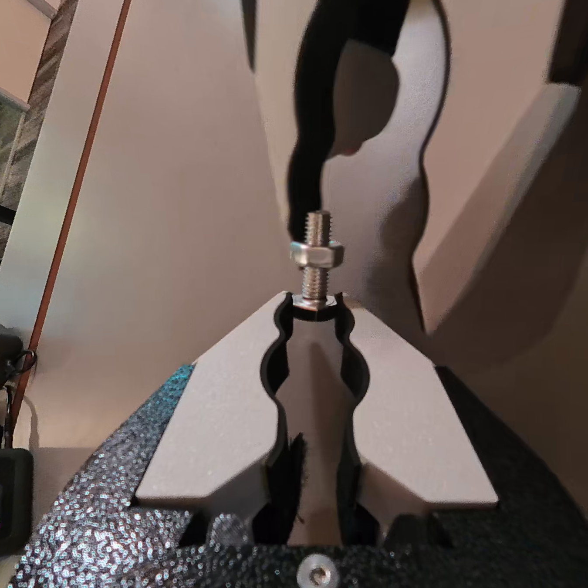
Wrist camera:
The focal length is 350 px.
Is it the spot at pixel (265, 328) or the spot at pixel (2, 179) that's farther from the camera?
A. the spot at pixel (265, 328)
B. the spot at pixel (2, 179)
-> B. the spot at pixel (2, 179)
Looking at this photo, what's the depth of the spot at pixel (180, 201)?
A. 0.17 m
B. 0.26 m
C. 0.11 m
-> B. 0.26 m
I'm wondering how far the spot at pixel (265, 328) is from the spot at pixel (180, 201).
A. 0.12 m
B. 0.27 m
C. 0.18 m
-> C. 0.18 m
